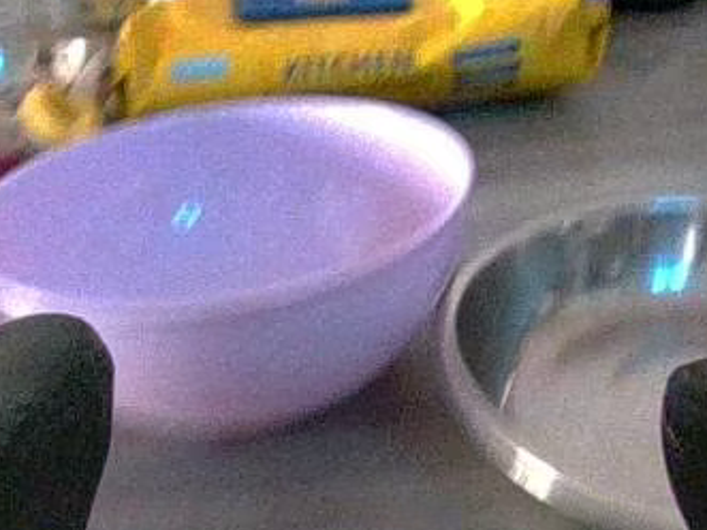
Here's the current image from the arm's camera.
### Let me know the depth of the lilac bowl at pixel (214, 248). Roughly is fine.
Depth: 28 cm.

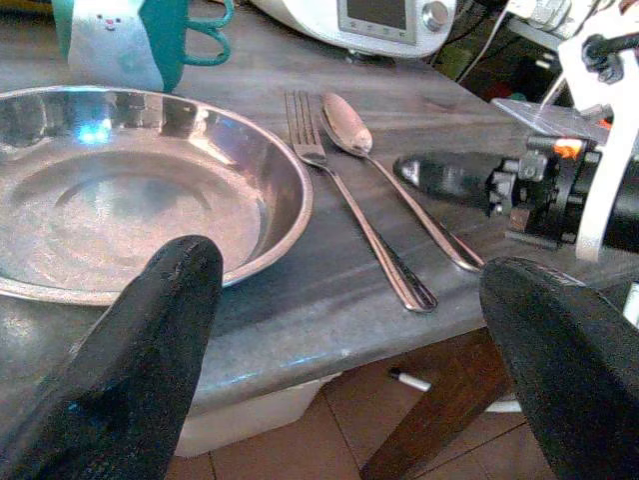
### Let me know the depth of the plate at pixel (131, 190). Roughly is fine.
Depth: 21 cm.

